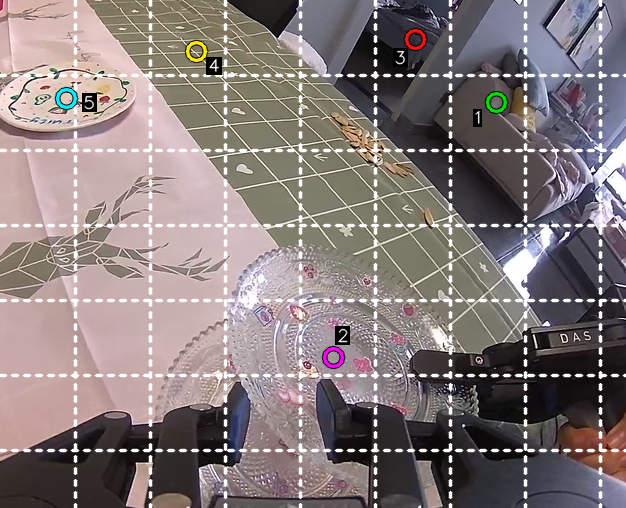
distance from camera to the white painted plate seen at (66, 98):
0.31 metres
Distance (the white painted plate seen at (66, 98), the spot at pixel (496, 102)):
2.66 metres
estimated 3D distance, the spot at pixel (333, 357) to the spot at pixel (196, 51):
0.47 metres
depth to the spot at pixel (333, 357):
0.20 metres
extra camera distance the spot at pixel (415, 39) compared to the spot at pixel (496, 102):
0.76 metres
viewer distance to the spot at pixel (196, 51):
0.48 metres
